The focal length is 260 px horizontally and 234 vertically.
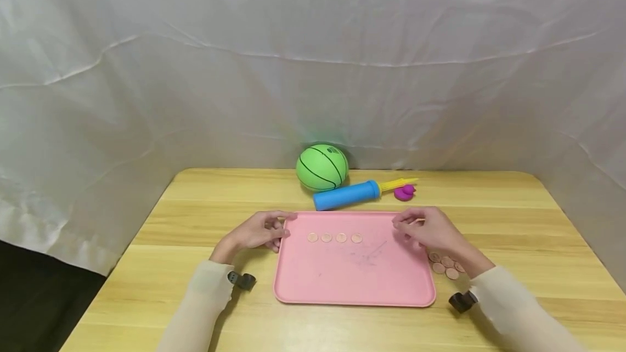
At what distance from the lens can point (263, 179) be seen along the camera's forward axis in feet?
2.441

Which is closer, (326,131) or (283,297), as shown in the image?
(283,297)

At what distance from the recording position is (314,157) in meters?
0.619

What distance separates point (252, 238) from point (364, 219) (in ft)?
0.873

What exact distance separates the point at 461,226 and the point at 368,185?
0.794 feet

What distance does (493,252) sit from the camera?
0.553m

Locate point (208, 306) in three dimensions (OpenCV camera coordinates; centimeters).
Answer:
(-17.5, 24.0, 44.8)

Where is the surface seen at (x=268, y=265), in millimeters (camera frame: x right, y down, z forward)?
(-94, 209, 560)

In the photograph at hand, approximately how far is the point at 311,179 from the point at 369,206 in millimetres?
169

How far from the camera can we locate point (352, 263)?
0.554 m

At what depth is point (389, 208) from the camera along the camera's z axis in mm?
653

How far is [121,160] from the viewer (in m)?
0.597

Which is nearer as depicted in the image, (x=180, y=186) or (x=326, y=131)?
(x=326, y=131)

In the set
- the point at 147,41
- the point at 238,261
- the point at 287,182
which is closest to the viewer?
the point at 147,41

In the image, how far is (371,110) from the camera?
559 mm

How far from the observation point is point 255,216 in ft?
1.862

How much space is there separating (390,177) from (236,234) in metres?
0.433

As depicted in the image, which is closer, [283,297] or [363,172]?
[283,297]

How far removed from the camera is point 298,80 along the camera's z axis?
0.517 m

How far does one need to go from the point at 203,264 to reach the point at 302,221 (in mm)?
242

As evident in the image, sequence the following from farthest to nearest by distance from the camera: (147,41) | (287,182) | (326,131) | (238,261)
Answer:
(287,182), (326,131), (238,261), (147,41)

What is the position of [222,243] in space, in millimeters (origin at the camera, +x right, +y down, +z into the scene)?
(-172, 142, 508)

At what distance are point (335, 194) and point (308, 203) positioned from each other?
0.255 feet
